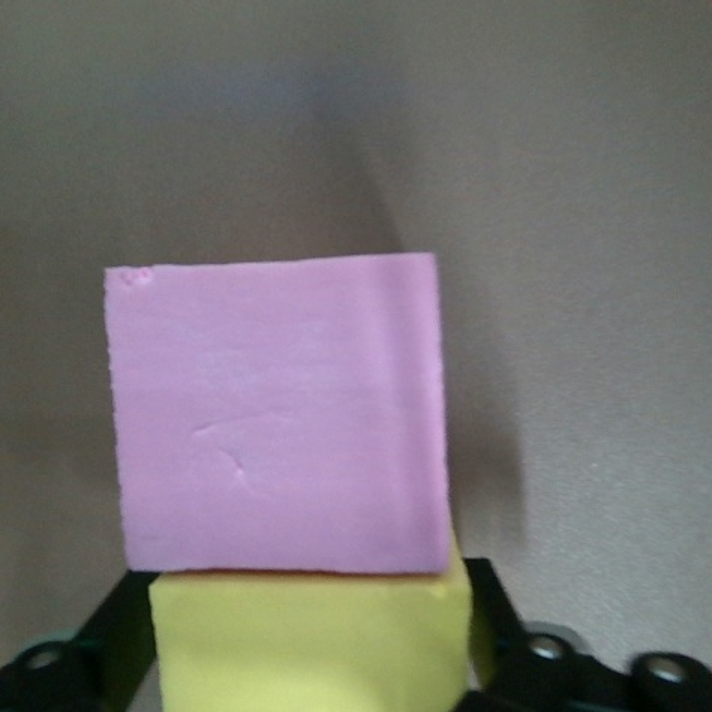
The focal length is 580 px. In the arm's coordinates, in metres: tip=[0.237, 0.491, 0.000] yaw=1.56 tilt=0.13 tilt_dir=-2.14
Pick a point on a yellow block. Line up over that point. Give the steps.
Yellow block: pixel (311, 643)
Where the gripper would land: (313, 573)
Gap right in the image ~ 0.009 m
Gap up in the image ~ 0.007 m (measured parallel to the ground, though from here the point appears below the landing spot)
Image right, in the arm's axes = (cos(yaw), sin(yaw)) = (cos(1.56), sin(1.56)) = (0.011, 1.000)
Image up, in the arm's axes = (-sin(yaw), cos(yaw)) = (-1.000, 0.011)
Move = gap right * image right + gap up * image up = 0.009 * (0.011, 1.000) + 0.007 * (-1.000, 0.011) = (-0.007, 0.009) m
Target = tip + move = (0.237, 0.491) + (-0.007, 0.009) = (0.230, 0.500) m
Distance to move = sqrt((-0.007)**2 + 0.009**2) = 0.011 m
Lined up to begin with (within 0.02 m)? 0.011 < 0.02, so yes
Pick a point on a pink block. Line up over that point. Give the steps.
Pink block: pixel (276, 417)
Where the gripper would land: (313, 573)
Gap right in the image ~ 0.003 m
Gap up in the image ~ 0.051 m
Image right, in the arm's axes = (cos(yaw), sin(yaw)) = (cos(1.56), sin(1.56)) = (0.011, 1.000)
Image up, in the arm's axes = (-sin(yaw), cos(yaw)) = (-1.000, 0.011)
Move = gap right * image right + gap up * image up = 0.003 * (0.011, 1.000) + 0.051 * (-1.000, 0.011) = (-0.051, 0.004) m
Target = tip + move = (0.237, 0.491) + (-0.051, 0.004) = (0.186, 0.495) m
Distance to move = sqrt((-0.051)**2 + 0.004**2) = 0.051 m
Lined up to begin with (within 0.02 m)? 0.051 >= 0.02, so no
